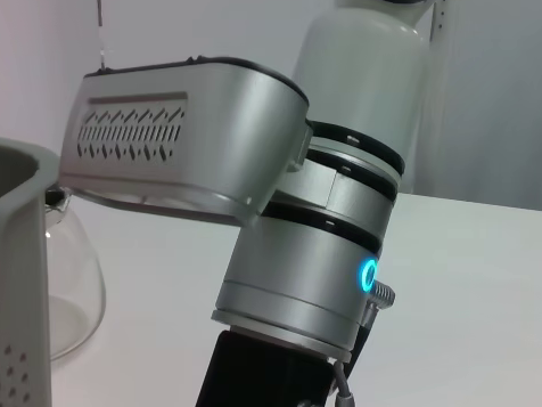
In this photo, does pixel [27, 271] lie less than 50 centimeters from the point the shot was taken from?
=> yes
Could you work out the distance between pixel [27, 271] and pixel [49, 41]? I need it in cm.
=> 50.4 centimeters
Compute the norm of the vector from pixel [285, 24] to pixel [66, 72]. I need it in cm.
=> 24.9 centimeters
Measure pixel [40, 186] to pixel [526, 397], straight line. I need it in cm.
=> 35.8 centimeters
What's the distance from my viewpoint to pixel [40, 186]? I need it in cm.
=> 27.5 centimeters
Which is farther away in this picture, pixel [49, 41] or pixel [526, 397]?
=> pixel [49, 41]
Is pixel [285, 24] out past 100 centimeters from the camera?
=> no
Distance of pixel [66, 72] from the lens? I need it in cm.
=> 77.0 centimeters
